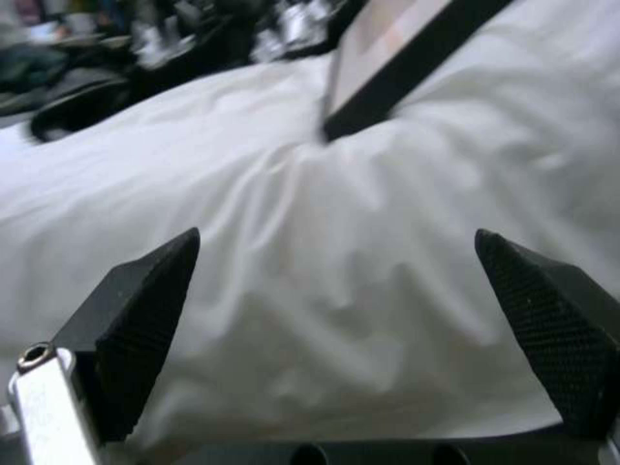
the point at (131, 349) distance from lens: 8 centimeters
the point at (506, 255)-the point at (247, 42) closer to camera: the point at (506, 255)
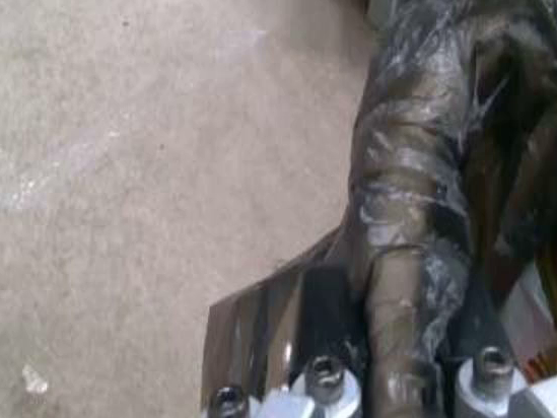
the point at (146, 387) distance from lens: 51 centimeters
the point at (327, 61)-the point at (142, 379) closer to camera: the point at (142, 379)
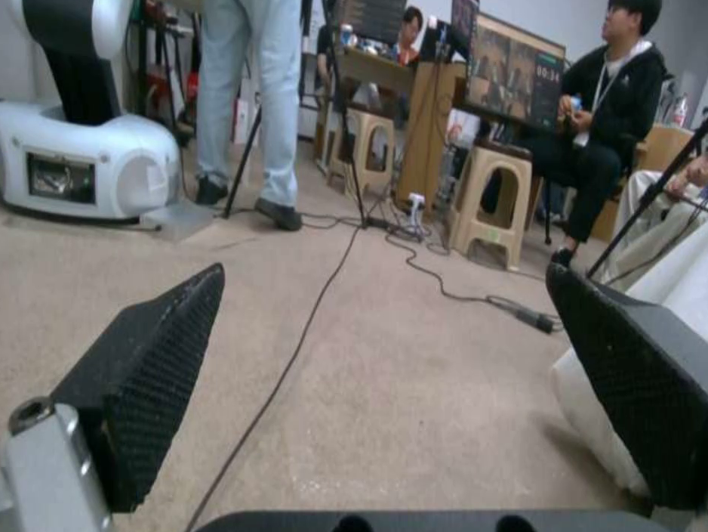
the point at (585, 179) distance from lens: 181 centimeters
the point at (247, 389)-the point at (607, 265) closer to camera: the point at (247, 389)
